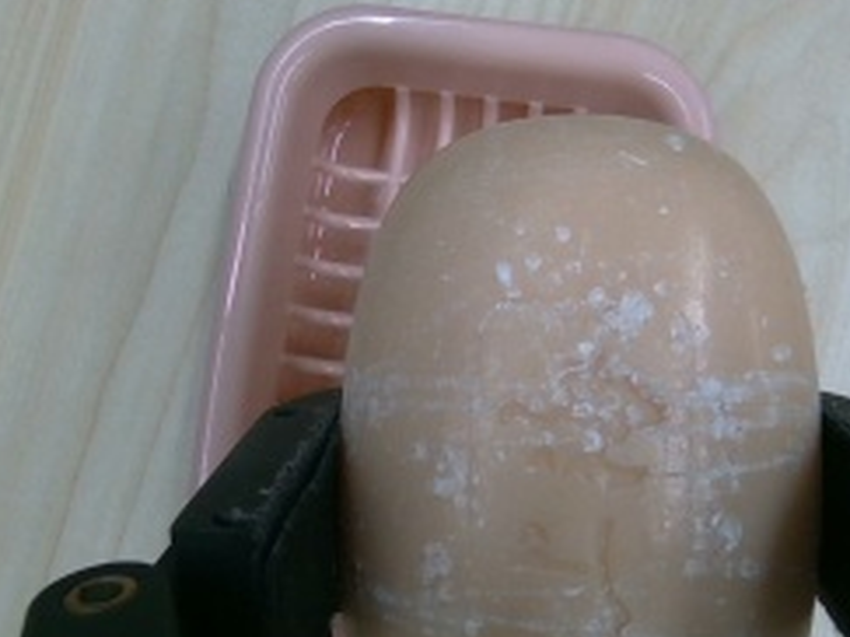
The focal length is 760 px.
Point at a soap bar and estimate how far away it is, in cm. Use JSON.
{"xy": [582, 379], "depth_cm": 7.4}
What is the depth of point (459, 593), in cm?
7.5
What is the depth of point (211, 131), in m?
0.170
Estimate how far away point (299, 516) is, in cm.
7.3
